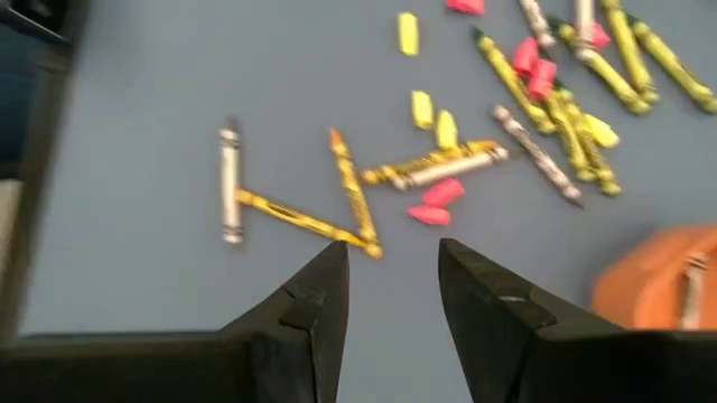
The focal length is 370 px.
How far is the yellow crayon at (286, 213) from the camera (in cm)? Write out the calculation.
Physical size: about 10.8 cm
Endpoints: (235, 193), (381, 252)
Size in pixels = sqrt((381 - 235)^2 + (252 - 193)^2) = 157 px
Depth = focal length * physical size / size in pixels = 370 * 10.8 / 157 = 25.5 cm
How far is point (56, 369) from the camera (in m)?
0.04
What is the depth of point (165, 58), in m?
0.26
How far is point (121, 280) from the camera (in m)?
0.26
